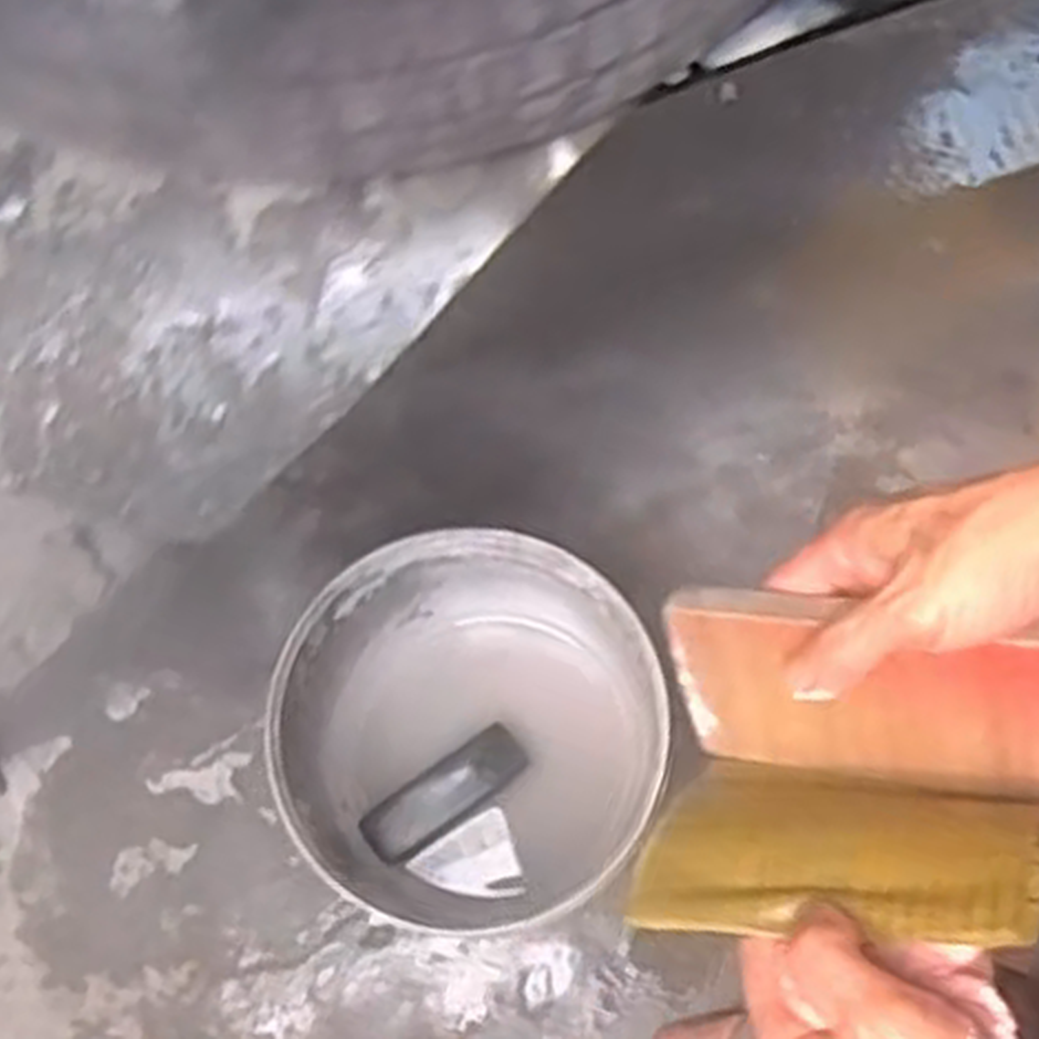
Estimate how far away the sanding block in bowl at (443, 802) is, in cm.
119.0
